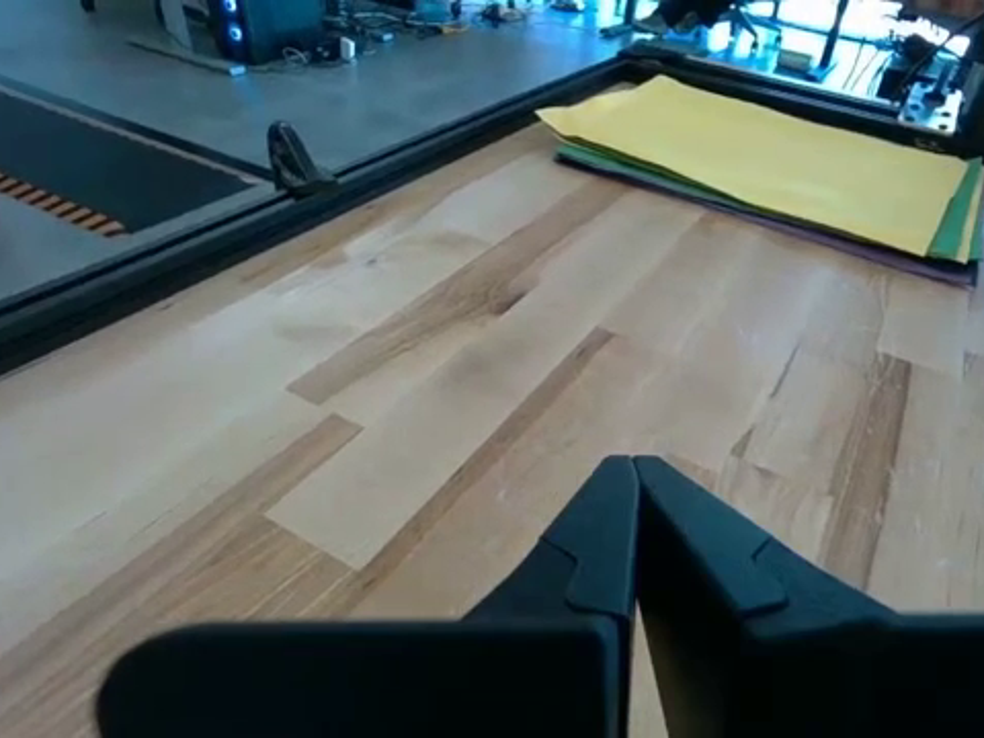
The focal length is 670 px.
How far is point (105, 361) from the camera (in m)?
0.286
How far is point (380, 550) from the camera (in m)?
0.228
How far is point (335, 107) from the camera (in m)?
3.145
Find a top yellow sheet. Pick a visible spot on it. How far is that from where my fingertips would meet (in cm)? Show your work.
Where the fingertips would meet: at (642, 492), depth ≈ 11.0 cm
Top yellow sheet: at (829, 175), depth ≈ 54.1 cm
Forward = object depth - fingertip depth = 54.1 - 11.0 = 43.1 cm
Right of the fingertips ≈ 19.3 cm
Down from the fingertips ≈ -18.3 cm
Distance = √(forward² + right² + down²) = √(43.1² + 19.3² + (-18.3)²) = 50.6 cm
